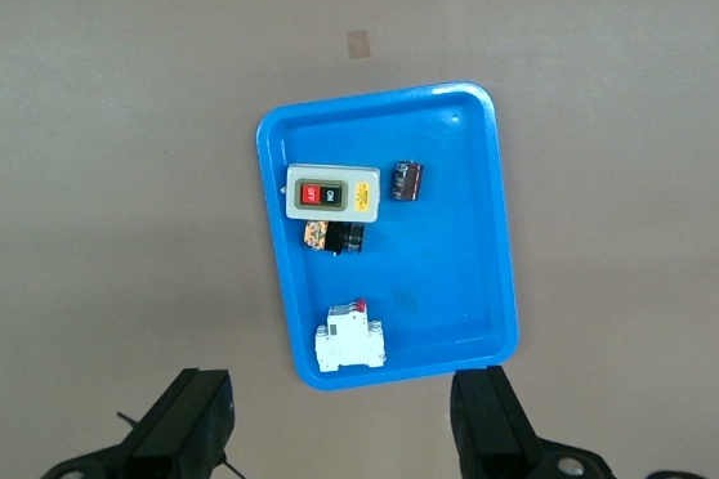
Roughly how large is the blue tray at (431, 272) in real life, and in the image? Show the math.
Real size ≈ 32.7 cm
Edges: (370, 95), (411, 378)
Size in pixels = √((411 - 370)² + (378 - 95)²) = 286 px
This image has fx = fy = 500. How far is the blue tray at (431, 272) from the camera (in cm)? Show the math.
Depth = focal length × real size / size in pixels = 500 × 32.7 / 286 = 57.2 cm
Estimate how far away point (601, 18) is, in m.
0.558
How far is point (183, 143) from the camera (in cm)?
56.6
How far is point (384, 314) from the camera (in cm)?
60.1
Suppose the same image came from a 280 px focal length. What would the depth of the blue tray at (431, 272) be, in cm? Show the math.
Depth = focal length × real size / size in pixels = 280 × 32.7 / 286 = 32.0 cm
